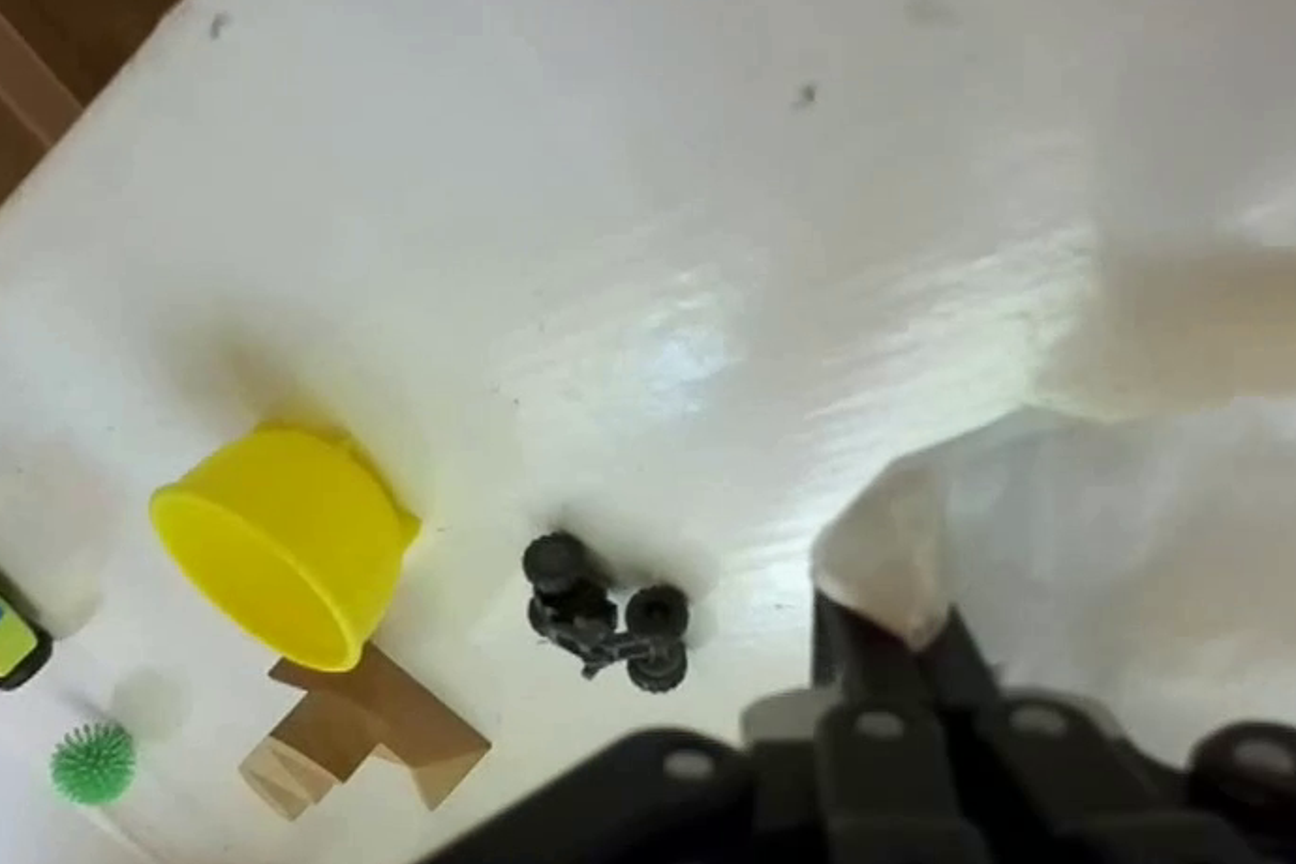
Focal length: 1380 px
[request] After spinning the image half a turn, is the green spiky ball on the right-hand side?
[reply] yes
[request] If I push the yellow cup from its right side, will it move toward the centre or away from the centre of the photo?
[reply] away from the centre
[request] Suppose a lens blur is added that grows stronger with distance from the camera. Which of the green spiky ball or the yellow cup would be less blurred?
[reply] the yellow cup
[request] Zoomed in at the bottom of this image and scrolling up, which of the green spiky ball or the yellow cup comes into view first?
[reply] the green spiky ball
